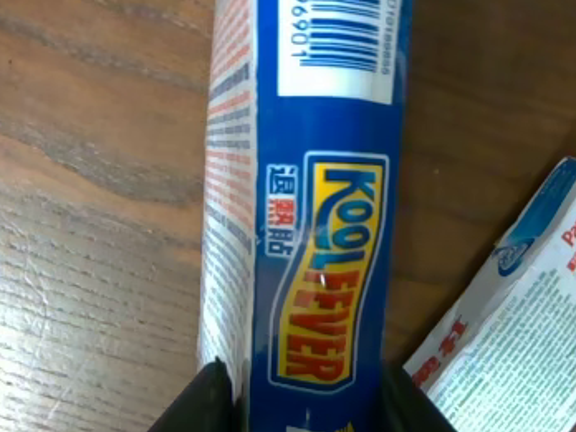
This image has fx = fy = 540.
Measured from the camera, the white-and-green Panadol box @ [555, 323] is 166 mm away.
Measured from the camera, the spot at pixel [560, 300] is 166 mm away.
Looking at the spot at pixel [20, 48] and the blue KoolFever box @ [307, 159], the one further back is the spot at pixel [20, 48].
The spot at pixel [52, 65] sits 167 mm from the camera.
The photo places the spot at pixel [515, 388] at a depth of 166 mm.
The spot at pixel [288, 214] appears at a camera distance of 76 mm.
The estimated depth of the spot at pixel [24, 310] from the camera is 174 mm.
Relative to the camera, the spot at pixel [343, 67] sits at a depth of 73 mm.
